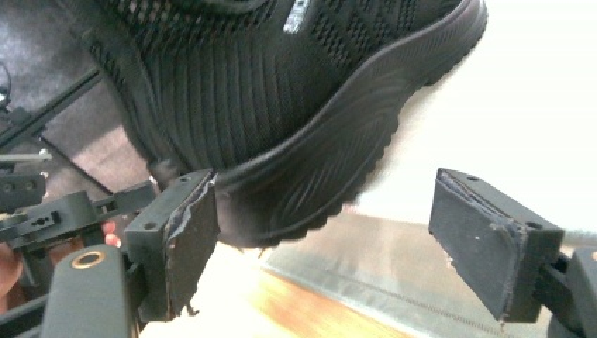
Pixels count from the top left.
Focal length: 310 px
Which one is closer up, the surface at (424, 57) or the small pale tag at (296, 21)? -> small pale tag at (296, 21)
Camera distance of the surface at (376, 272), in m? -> 0.333
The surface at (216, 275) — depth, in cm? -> 50.9
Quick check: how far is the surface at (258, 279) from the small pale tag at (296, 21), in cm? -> 38.5
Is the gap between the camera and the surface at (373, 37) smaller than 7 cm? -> no
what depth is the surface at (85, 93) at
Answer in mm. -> 1073
